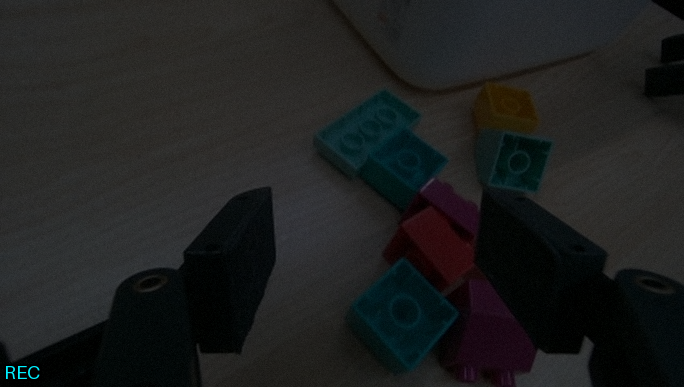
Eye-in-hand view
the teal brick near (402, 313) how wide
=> approximately 3.3 cm
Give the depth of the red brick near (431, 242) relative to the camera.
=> approximately 14.8 cm
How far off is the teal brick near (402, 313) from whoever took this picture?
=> approximately 14.5 cm
